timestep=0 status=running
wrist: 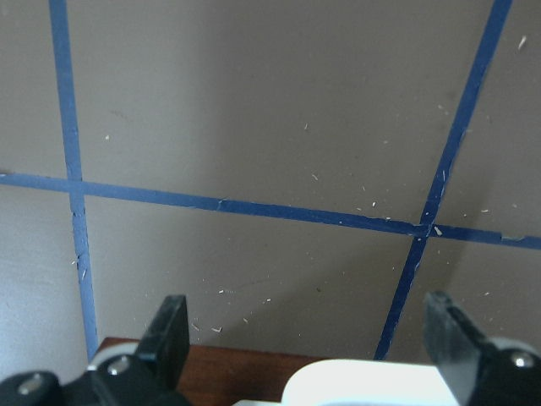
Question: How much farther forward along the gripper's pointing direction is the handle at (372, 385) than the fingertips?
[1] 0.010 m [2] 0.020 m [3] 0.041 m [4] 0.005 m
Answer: [2] 0.020 m

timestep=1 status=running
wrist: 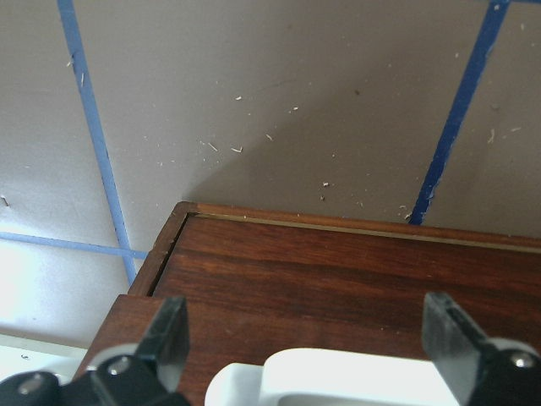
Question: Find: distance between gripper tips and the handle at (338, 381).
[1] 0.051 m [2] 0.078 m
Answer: [1] 0.051 m

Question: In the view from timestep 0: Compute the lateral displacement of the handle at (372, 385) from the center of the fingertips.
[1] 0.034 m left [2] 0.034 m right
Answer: [2] 0.034 m right

